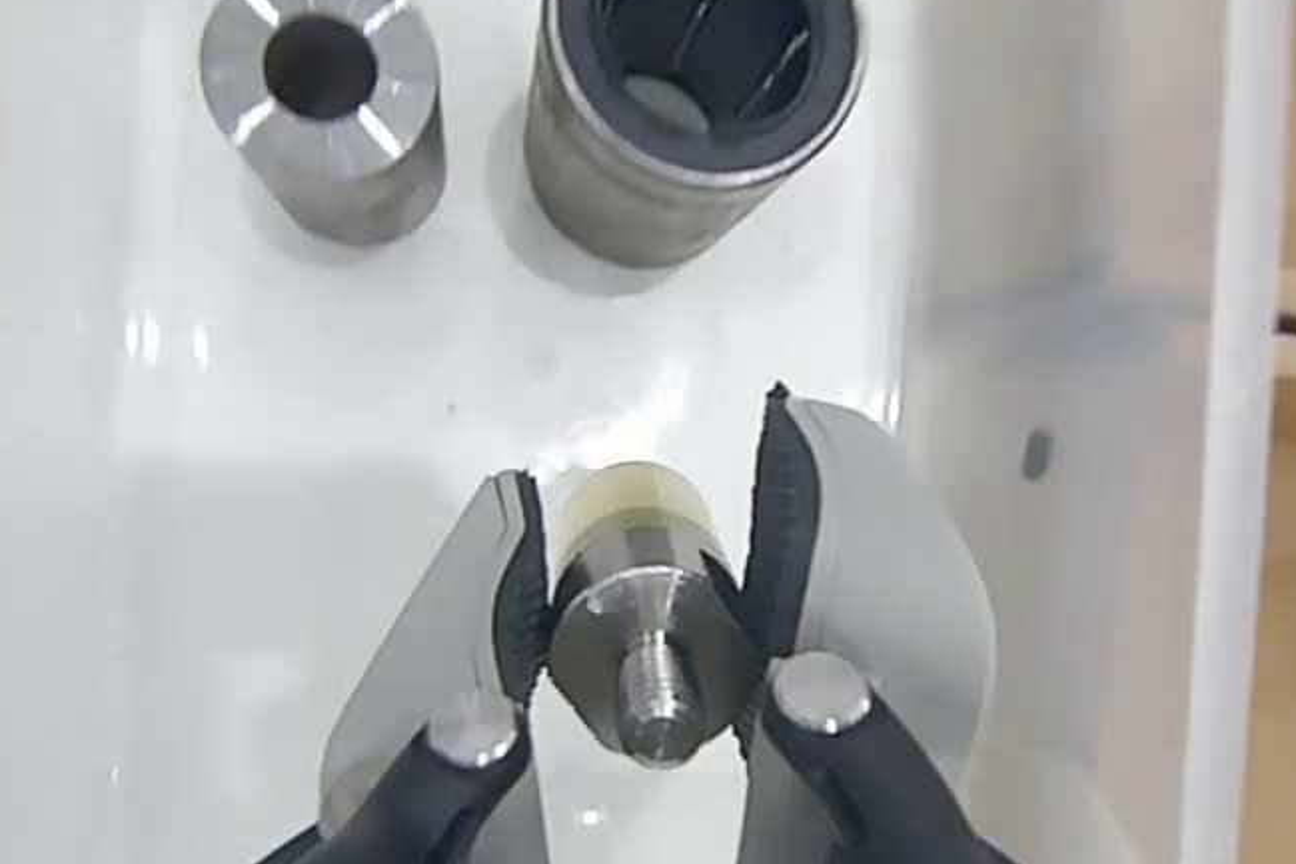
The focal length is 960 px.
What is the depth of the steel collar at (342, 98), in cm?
15.5
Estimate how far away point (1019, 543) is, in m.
0.187
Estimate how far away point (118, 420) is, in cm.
19.7
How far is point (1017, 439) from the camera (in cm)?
19.0
